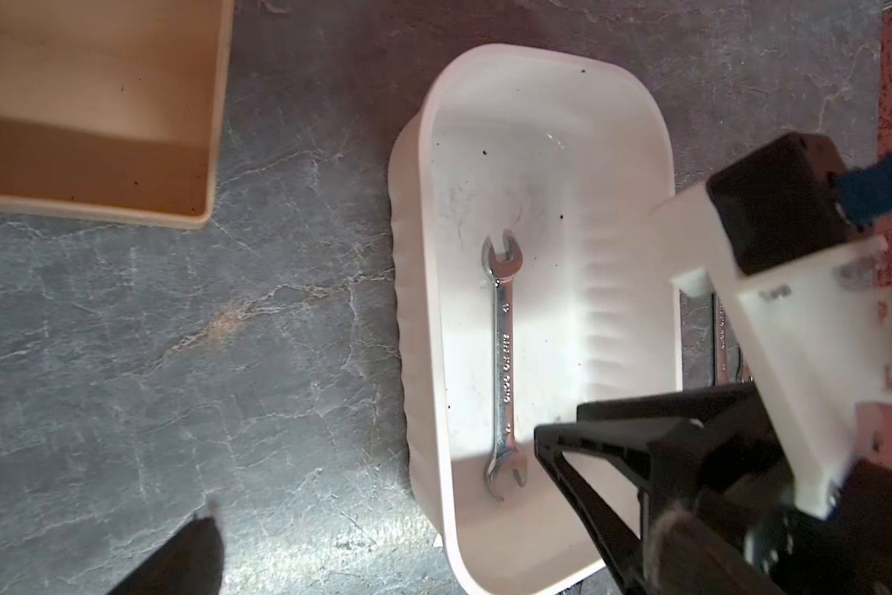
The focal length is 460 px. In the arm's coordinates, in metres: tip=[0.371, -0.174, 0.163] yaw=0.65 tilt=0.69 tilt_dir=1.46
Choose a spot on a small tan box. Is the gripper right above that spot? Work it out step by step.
Small tan box: at (77, 87)
Going straight down, the gripper lands at: (290, 392)
Offset right in the image ~ -0.083 m
Offset up in the image ~ 0.122 m
Image right, in the arm's axes = (cos(yaw), sin(yaw)) = (cos(0.65), sin(0.65)) = (0.796, 0.605)
Image up, in the arm's axes = (-sin(yaw), cos(yaw)) = (-0.605, 0.796)
Move = offset right * image right + offset up * image up = -0.083 * (0.796, 0.605) + 0.122 * (-0.605, 0.796) = (-0.140, 0.047) m
New position = tip + move = (0.371, -0.174) + (-0.140, 0.047) = (0.231, -0.127) m
Distance to move = sqrt((-0.140)**2 + 0.047**2) = 0.148 m
Lined up (within 0.02 m)? 0.148 >= 0.02, so no
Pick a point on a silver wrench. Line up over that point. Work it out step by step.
Silver wrench: at (504, 355)
Going straight down, the gripper lands at: (290, 392)
Offset right in the image ~ 0.126 m
Offset up in the image ~ 0.009 m
Image right, in the arm's axes = (cos(yaw), sin(yaw)) = (cos(0.65), sin(0.65)) = (0.796, 0.605)
Image up, in the arm's axes = (-sin(yaw), cos(yaw)) = (-0.605, 0.796)
Move = offset right * image right + offset up * image up = 0.126 * (0.796, 0.605) + 0.009 * (-0.605, 0.796) = (0.095, 0.083) m
New position = tip + move = (0.371, -0.174) + (0.095, 0.083) = (0.466, -0.091) m
Distance to move = sqrt(0.095**2 + 0.083**2) = 0.126 m
Lined up already (within 0.02 m)? 0.126 >= 0.02, so no
